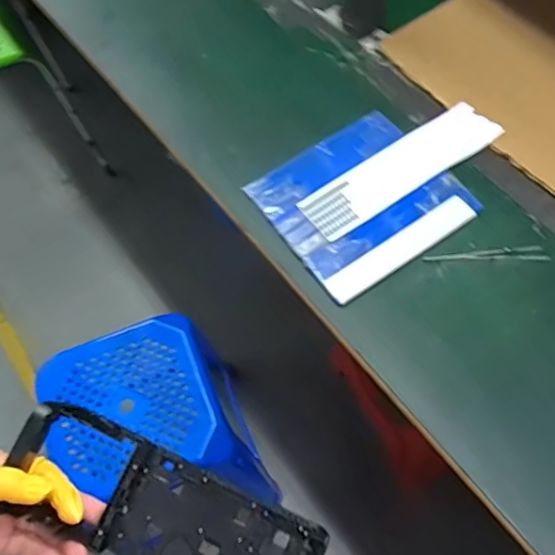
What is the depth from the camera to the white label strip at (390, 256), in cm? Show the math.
Edge pixels: (330, 294), (468, 204)
Physical size parallel to the image plane ≈ 18.5 cm
Apparent size = √((468 − 330)² + (294 − 204)²) = 165 px
Focal length ≈ 580 px
Distance from the camera = focal length × physical size / apparent size = 580 × 18.5 / 165 = 65.0 cm
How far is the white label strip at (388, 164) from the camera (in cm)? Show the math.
Edge pixels: (312, 224), (484, 116)
Physical size parallel to the image plane ≈ 24.5 cm
Apparent size = √((484 − 312)² + (224 − 116)²) = 203 px
Distance from the camera = focal length × physical size / apparent size = 580 × 24.5 / 203 = 70.0 cm
